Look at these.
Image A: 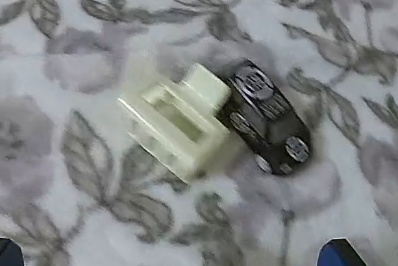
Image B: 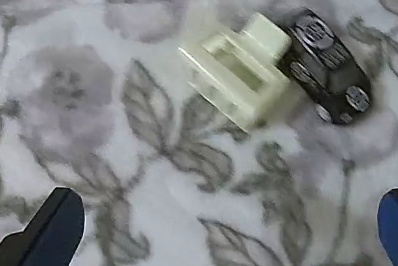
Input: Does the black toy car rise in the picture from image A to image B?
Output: yes
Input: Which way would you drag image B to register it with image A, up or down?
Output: down
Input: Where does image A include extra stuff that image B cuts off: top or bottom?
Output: top
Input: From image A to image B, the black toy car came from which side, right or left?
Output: left
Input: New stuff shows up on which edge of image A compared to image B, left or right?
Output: right
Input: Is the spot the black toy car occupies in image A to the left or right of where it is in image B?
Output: left
